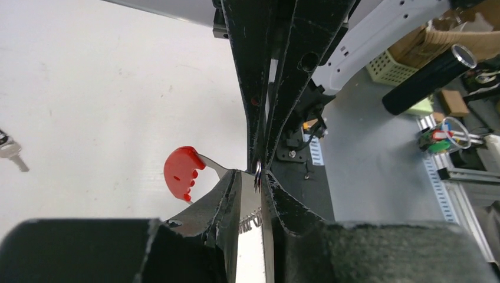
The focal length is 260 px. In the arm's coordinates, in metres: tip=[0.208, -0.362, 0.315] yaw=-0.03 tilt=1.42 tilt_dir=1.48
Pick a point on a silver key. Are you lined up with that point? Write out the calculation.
Silver key: at (11, 147)
Where the gripper would land if it went straight down: (182, 247)
Gap right in the image ≈ -0.257 m
Gap up in the image ≈ 0.115 m
Image right, in the arm's axes = (cos(yaw), sin(yaw)) = (cos(-0.03), sin(-0.03)) = (1.000, -0.030)
Image up, in the arm's axes = (-sin(yaw), cos(yaw)) = (0.030, 1.000)
Move = gap right × image right + gap up × image up = -0.257 × (1.000, -0.030) + 0.115 × (0.030, 1.000) = (-0.254, 0.123) m
Target = tip + move = (0.208, -0.362) + (-0.254, 0.123) = (-0.046, -0.239) m
Length of the move = √((-0.254)² + 0.123²) = 0.282 m
Lined up (within 0.02 m)? 0.282 ≥ 0.02, so no
